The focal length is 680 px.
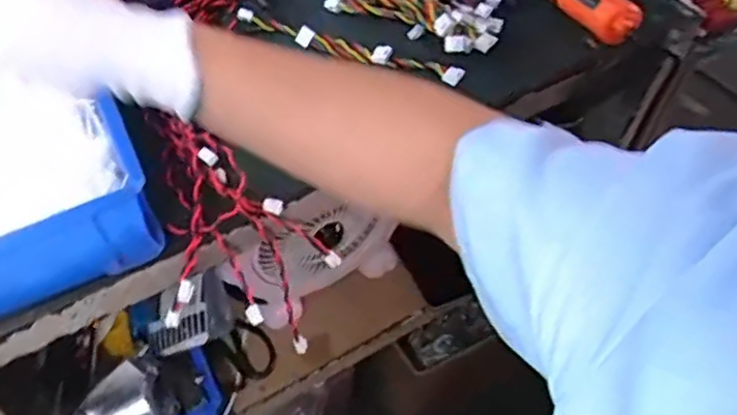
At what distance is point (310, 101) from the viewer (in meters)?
0.371

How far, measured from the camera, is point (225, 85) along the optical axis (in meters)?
0.350

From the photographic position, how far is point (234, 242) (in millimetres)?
548

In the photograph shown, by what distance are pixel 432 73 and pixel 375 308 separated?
36.8 cm

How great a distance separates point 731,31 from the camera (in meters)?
0.808

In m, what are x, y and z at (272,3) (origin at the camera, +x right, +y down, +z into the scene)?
(-0.099, -0.209, 0.691)

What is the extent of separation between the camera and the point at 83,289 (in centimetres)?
48.5

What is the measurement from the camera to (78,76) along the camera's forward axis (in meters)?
0.342

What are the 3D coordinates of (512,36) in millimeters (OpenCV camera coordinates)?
(136, -164, 676)

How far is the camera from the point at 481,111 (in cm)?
40.4

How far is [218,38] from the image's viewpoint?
0.356 metres

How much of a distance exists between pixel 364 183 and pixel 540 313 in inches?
5.44

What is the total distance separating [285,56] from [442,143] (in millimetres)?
100

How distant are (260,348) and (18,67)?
613 millimetres

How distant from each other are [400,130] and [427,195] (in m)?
0.043

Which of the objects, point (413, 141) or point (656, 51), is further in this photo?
point (656, 51)

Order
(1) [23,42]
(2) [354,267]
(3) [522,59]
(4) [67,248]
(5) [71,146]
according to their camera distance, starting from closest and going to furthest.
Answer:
(1) [23,42], (4) [67,248], (5) [71,146], (3) [522,59], (2) [354,267]

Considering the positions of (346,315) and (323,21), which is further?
(346,315)

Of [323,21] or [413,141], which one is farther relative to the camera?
[323,21]

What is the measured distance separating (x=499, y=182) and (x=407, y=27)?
38.7 centimetres

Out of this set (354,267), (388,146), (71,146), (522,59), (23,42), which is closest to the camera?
(23,42)

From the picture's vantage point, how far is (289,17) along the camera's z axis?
68.7cm

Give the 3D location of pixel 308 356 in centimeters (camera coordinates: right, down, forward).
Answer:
(-7.8, 19.0, 87.5)
